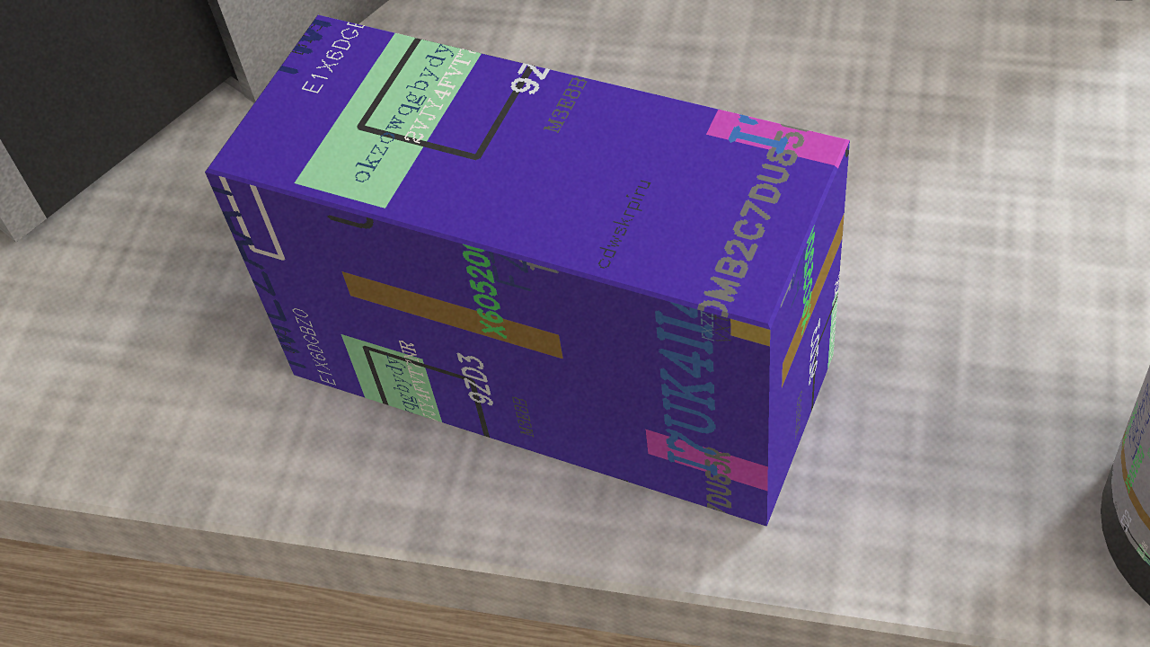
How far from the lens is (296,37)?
503 millimetres

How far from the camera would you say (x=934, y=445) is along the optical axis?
0.41 metres

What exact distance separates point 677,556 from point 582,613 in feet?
0.11

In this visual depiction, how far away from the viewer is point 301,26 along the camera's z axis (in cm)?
50.2

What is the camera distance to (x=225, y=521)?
16.20 inches

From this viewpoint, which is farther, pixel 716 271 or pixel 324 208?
pixel 324 208

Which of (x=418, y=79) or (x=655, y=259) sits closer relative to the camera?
(x=655, y=259)

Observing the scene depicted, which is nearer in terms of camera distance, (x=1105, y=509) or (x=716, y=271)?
(x=716, y=271)

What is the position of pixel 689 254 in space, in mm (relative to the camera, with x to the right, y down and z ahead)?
(26, -15, 336)

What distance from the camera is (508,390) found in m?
0.39

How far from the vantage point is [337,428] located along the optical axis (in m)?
0.43

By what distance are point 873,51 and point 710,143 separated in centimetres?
15.9

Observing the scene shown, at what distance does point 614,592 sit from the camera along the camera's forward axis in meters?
0.39

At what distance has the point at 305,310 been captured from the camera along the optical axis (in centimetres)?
40.2

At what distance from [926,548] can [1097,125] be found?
159mm

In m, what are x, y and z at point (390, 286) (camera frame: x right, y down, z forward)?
(-0.046, -0.009, 0.374)

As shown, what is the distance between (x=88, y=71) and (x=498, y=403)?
6.72 inches

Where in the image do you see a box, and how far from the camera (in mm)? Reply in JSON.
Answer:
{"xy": [544, 257], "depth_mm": 339}
